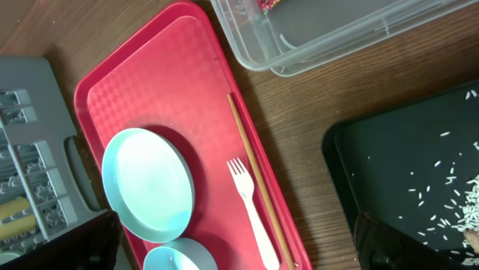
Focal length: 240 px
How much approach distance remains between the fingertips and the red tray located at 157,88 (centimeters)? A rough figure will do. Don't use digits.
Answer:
Twenty-eight centimetres.
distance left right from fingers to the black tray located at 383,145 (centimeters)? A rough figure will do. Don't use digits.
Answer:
Right fifteen centimetres.
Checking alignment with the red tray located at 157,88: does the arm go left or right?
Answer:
Left.
